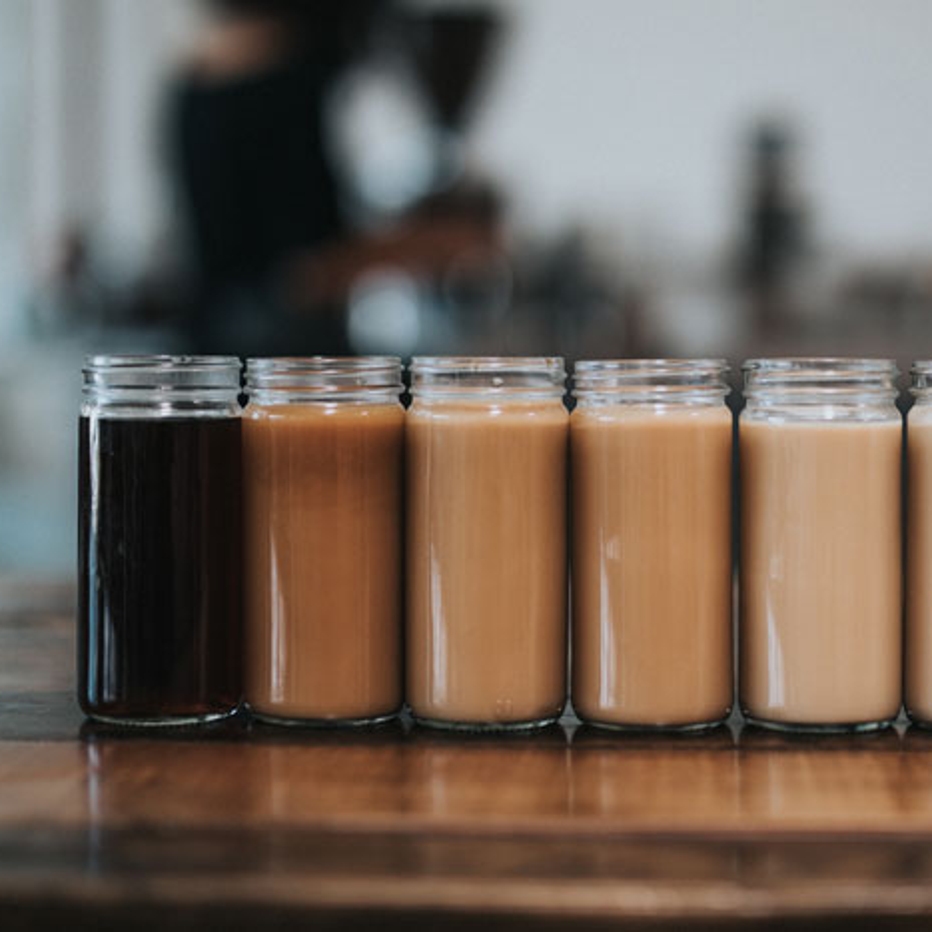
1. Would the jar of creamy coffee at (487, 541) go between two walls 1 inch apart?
no
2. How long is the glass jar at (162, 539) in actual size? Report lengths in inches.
It measures roughly 5.6 inches.
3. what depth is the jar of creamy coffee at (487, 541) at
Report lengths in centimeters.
Around 81.2 centimeters.
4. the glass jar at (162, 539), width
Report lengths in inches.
Somewhere near 2.4 inches.
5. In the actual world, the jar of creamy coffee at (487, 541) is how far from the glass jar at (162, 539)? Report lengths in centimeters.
Around 12.6 centimeters.
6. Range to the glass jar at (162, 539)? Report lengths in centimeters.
Around 82.2 centimeters.
